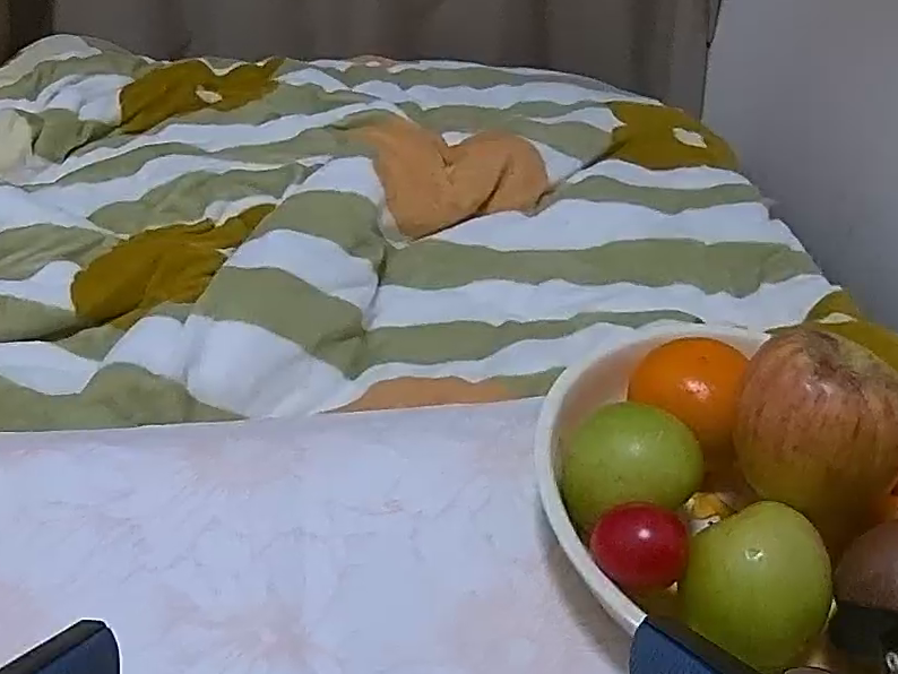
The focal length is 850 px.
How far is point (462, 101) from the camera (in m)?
1.100
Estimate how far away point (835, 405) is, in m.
0.246
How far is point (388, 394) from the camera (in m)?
0.624
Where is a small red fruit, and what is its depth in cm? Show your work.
Location: (637, 545)
Endpoints: (639, 503), (639, 589)
Apparent size = 589 - 503 = 86 px
Actual size: about 2.8 cm
Distance = focal length * actual size / apparent size = 850 * 2.8 / 86 = 27.7 cm
